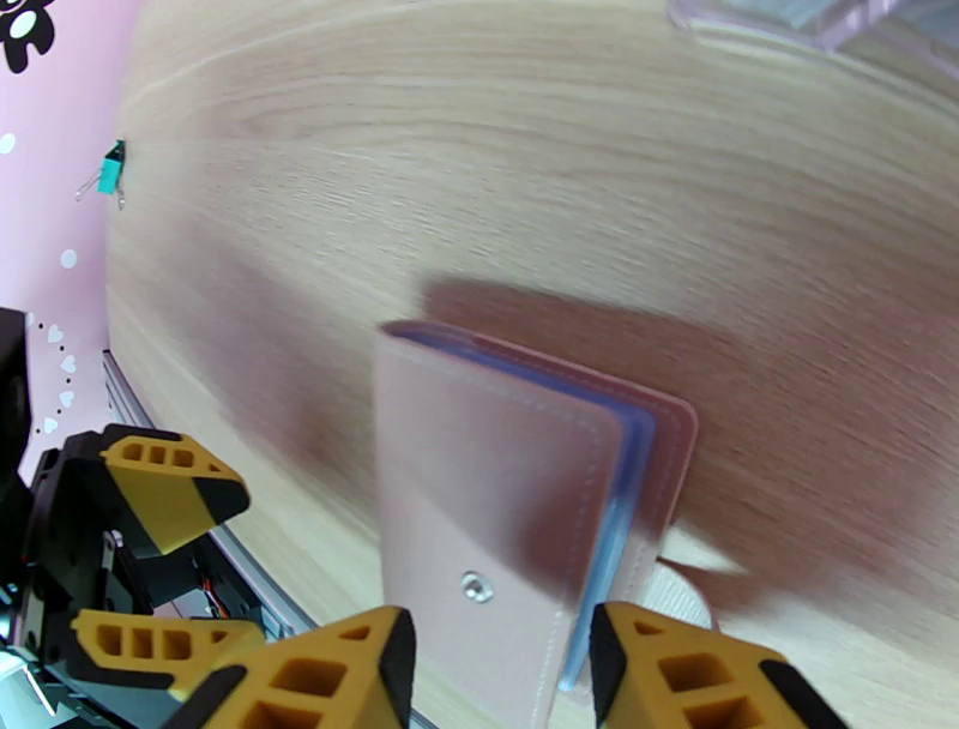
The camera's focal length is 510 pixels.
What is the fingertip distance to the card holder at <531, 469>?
About 1.3 inches from the card holder at <531, 469>.
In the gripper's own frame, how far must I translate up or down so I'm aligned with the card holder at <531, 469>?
Go 1.0 inches up.
